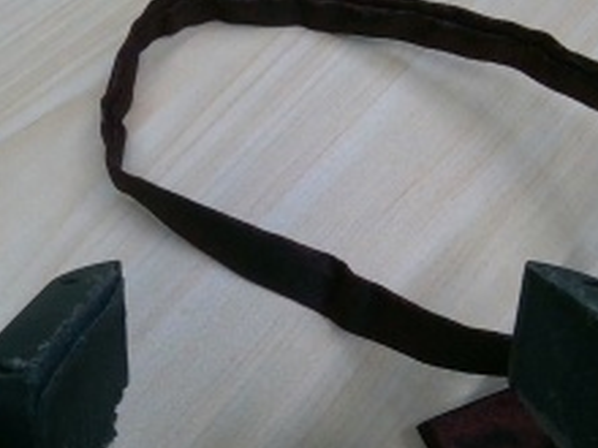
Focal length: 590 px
### So how far is the looped neck strap seen at (400, 31) from the surface at (300, 389) (inches)?
That's roughly 4.5 inches.

### What's the camera's distance to the looped neck strap seen at (400, 31) (inches)?
Estimated at 7.3 inches.

### From this vantage point, how far off is the surface at (395, 118) (inches)?
About 6.9 inches from the camera.

